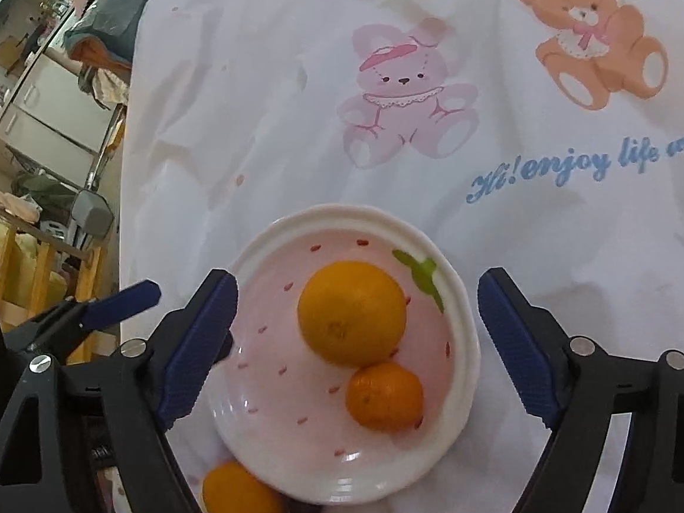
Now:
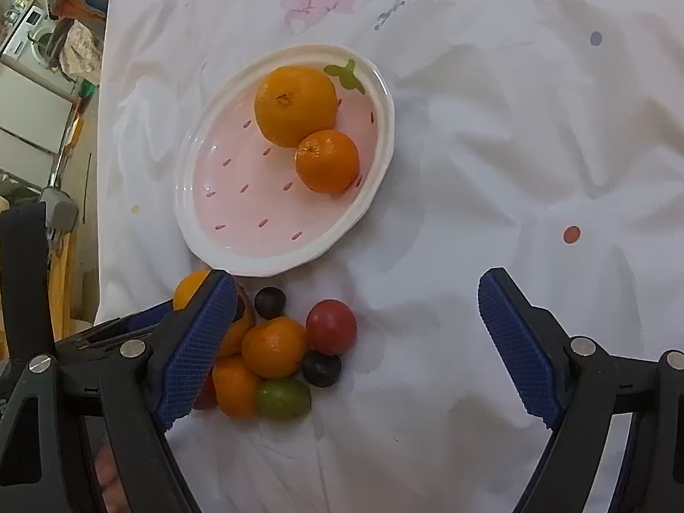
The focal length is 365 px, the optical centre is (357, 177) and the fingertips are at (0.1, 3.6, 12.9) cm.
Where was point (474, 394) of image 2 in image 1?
out of view
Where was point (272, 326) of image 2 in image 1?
out of view
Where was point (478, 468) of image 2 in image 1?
out of view
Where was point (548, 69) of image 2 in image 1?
[677, 328]
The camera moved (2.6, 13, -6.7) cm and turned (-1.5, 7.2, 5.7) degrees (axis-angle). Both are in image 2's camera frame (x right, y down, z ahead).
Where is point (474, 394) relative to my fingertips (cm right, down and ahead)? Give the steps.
Match in image 1: out of view, so can't triangulate
Depth by eye ≈ 14.2 cm
Right of the camera ≈ 5.5 cm
Down from the camera ≈ 10.1 cm
From the fingertips = (right, down, depth) - fingertips = (5.5, 10.1, 14.2) - (0.1, 3.6, 12.9) = (5.4, 6.5, 1.3) cm
Between the fingers? no
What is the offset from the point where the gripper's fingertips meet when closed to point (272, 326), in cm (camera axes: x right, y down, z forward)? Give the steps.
Match in image 1: out of view, so can't triangulate
Depth by eye ≈ 20.6 cm
Right of the camera ≈ -5.2 cm
Down from the camera ≈ 9.1 cm
From the fingertips = (right, down, depth) - fingertips = (-5.2, 9.1, 20.6) - (0.1, 3.6, 12.9) = (-5.3, 5.5, 7.7) cm
Between the fingers? no
